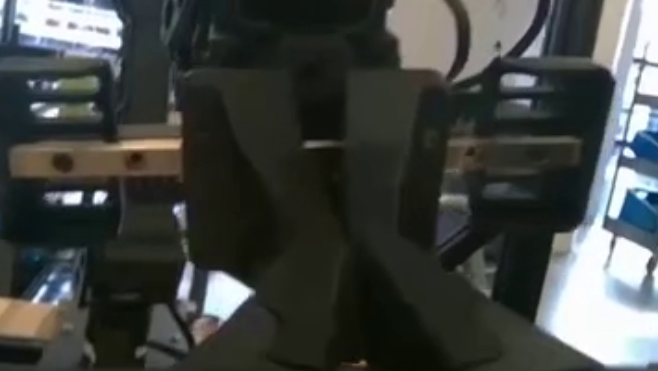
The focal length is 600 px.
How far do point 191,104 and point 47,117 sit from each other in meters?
0.051

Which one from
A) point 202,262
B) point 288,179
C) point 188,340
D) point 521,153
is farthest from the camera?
point 188,340

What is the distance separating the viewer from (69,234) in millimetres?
184

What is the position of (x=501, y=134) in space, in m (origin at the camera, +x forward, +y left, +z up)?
(0.196, -0.055, 0.017)

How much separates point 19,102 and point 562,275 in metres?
4.189

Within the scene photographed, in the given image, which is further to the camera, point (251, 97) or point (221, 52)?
point (221, 52)

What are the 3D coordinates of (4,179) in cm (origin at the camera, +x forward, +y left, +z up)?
(16.9, 9.4, 0.2)

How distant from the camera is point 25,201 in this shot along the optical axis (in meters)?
0.175

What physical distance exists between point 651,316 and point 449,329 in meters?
4.003

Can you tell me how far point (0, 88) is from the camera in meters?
0.163

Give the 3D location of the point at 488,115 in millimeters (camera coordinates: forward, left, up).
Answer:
(195, -51, 23)

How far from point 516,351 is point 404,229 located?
0.340 feet

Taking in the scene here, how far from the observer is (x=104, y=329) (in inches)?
20.27

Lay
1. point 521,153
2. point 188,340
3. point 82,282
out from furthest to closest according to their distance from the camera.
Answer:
point 188,340, point 82,282, point 521,153

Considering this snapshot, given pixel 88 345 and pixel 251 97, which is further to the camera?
pixel 88 345

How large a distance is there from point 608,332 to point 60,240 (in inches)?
136.94

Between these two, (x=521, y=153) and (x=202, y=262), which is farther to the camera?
(x=521, y=153)

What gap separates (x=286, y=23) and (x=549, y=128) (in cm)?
9.1

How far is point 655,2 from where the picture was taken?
450.1 cm

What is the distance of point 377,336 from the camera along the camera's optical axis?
8.9 centimetres

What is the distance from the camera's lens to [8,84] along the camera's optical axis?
0.539ft

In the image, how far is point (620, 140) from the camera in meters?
4.599

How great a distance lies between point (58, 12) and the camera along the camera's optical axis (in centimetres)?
355.4
